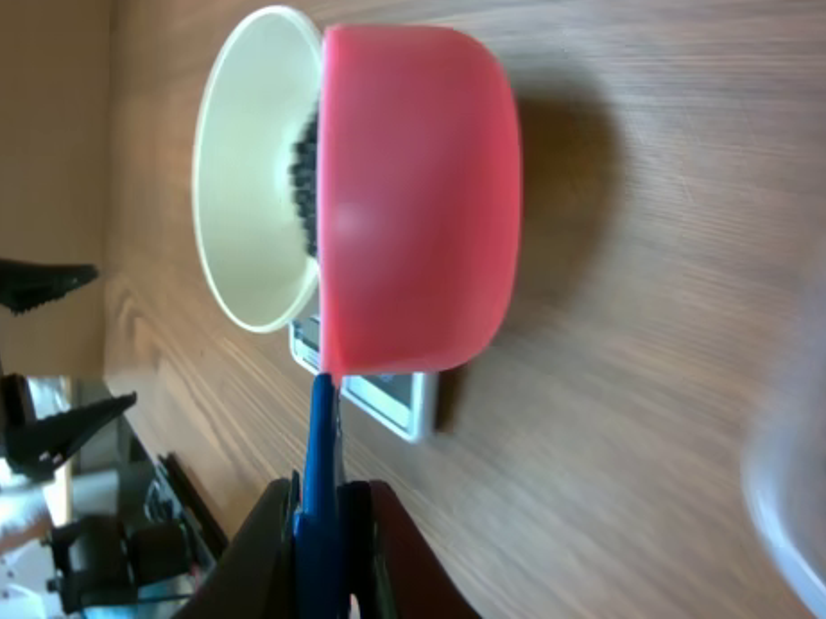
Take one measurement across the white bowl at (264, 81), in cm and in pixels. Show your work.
Real size ≈ 16.9 cm
Edges: (253, 331), (259, 11)
Size in the image = √((259 − 253)² + (331 − 11)²) = 320 px
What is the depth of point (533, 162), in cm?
28.5
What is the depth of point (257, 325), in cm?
31.6
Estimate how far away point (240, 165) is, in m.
0.384
